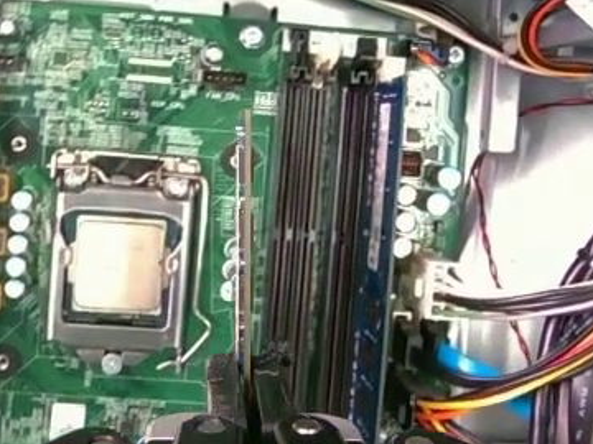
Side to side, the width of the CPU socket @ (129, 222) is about 1.8 inches.
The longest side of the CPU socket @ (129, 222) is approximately 2.8 inches.
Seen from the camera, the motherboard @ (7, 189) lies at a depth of 8.5 inches.
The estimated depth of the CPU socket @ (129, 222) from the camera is 8.7 inches.
